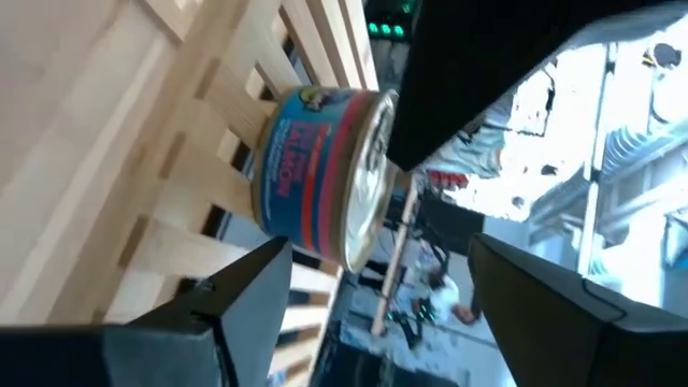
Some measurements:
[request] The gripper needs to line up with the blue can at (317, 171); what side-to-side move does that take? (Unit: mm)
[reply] 19 mm to the left
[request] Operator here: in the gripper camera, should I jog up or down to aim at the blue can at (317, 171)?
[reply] up
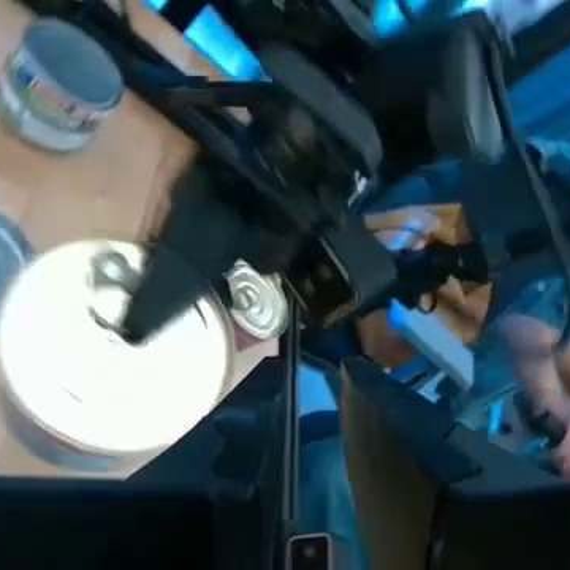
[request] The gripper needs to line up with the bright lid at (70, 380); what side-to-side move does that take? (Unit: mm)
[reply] 78 mm to the left
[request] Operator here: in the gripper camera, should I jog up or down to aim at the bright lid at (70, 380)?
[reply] down
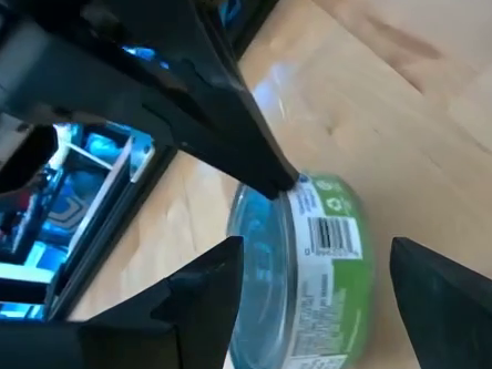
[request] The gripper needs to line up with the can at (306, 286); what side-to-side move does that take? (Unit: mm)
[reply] 4 mm to the left
